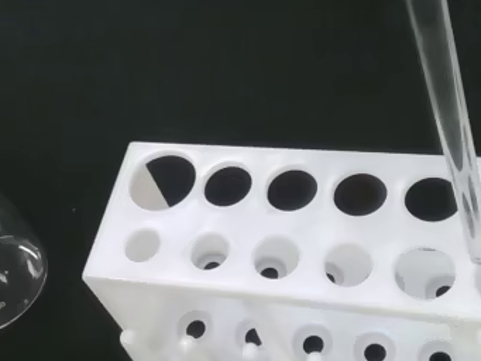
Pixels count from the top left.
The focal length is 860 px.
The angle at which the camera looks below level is 53°.
